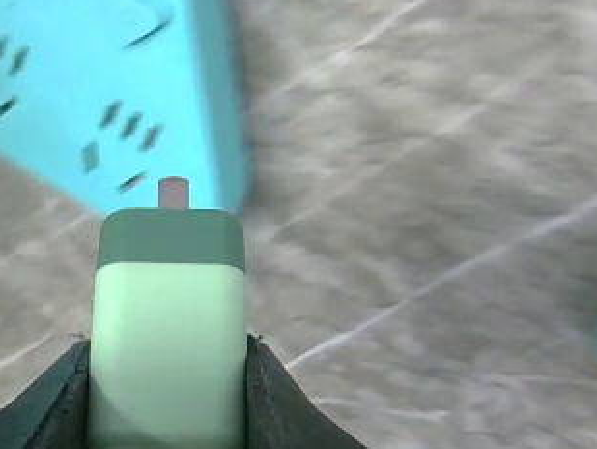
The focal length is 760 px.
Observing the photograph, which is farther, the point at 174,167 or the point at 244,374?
the point at 174,167

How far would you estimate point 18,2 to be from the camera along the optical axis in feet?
0.635

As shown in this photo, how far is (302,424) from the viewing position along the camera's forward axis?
10.0cm

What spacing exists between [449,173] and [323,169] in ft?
0.120

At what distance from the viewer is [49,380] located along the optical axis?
11.4 cm

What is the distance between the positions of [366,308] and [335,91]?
2.65 inches

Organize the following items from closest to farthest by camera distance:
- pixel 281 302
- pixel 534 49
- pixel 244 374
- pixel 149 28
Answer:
1. pixel 244 374
2. pixel 149 28
3. pixel 534 49
4. pixel 281 302

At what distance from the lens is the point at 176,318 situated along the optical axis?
0.124m

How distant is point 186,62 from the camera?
19.1 centimetres

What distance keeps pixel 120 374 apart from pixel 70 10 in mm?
112

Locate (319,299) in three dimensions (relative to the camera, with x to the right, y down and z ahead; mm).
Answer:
(6, 24, 243)

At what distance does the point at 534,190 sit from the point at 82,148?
0.130m

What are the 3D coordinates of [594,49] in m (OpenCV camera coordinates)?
(0.080, -0.047, 0.222)

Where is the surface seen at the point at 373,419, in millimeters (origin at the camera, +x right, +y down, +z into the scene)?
(24, 64, 251)

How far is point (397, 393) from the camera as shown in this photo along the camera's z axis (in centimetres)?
24.8

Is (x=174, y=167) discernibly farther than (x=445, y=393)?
No

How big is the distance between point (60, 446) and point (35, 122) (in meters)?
0.136

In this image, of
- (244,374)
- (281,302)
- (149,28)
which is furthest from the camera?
(281,302)

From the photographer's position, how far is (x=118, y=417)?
0.114 m

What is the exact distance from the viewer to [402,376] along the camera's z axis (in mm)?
247

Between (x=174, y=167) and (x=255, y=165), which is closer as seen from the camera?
(x=174, y=167)

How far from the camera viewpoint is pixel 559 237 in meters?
0.233

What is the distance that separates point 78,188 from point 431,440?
138 mm
